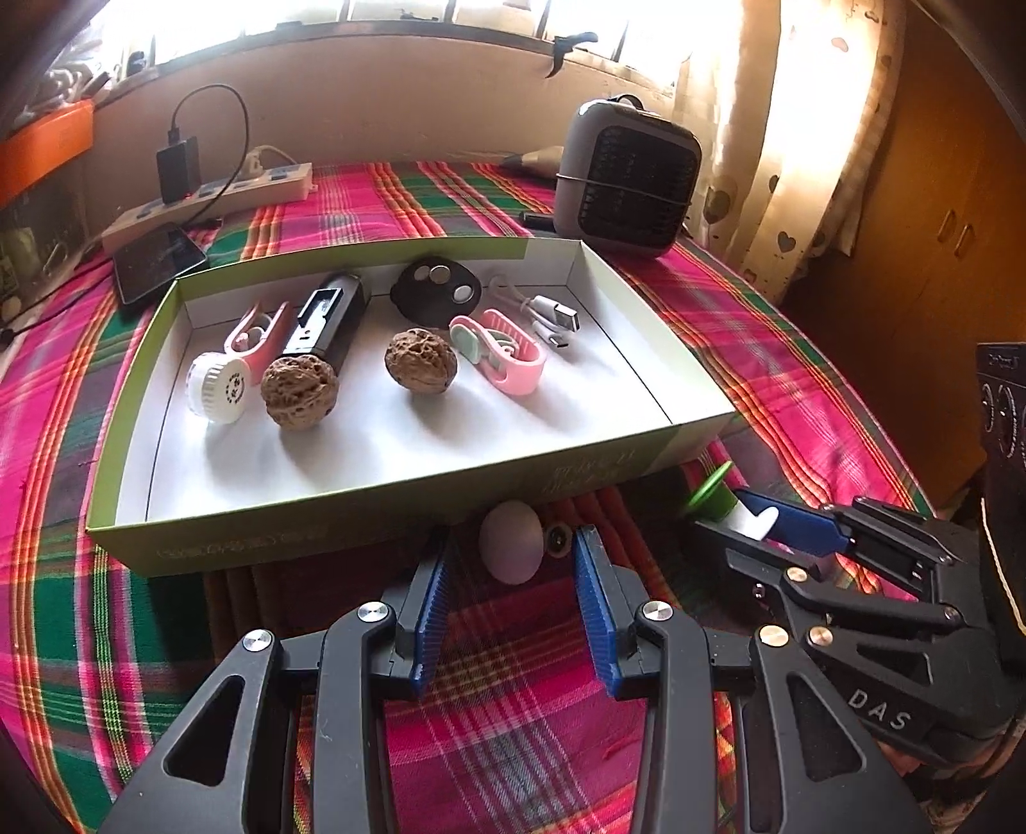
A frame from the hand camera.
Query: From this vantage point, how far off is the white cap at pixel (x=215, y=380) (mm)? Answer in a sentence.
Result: The depth of the white cap at pixel (x=215, y=380) is 114 millimeters.
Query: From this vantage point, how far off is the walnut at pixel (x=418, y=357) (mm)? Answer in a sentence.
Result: The depth of the walnut at pixel (x=418, y=357) is 146 millimeters.
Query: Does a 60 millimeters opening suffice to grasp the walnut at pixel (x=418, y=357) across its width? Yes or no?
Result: yes
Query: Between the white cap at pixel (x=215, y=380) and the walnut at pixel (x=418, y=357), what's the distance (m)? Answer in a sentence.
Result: The distance of the white cap at pixel (x=215, y=380) from the walnut at pixel (x=418, y=357) is about 0.080 meters.
